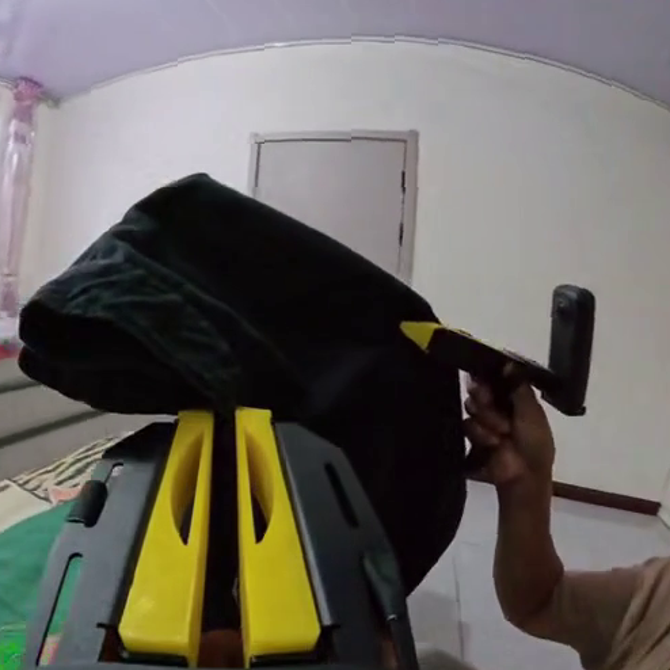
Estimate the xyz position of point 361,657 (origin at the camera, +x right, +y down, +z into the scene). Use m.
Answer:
(0.008, 0.054, 0.051)

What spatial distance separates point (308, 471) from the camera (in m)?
0.092

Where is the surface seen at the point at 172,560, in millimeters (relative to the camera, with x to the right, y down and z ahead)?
(-31, 44, 61)

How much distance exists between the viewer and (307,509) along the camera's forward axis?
81mm

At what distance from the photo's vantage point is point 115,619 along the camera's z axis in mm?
46

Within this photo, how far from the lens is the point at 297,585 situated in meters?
0.063

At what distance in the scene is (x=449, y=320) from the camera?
7.646 ft

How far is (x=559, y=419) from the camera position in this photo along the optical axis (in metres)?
2.052

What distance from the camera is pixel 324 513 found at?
3.19 inches

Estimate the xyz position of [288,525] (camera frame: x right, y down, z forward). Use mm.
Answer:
(-9, 42, 76)

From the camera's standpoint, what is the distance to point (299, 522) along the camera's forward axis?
7.8cm

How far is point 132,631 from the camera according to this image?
0.045 metres
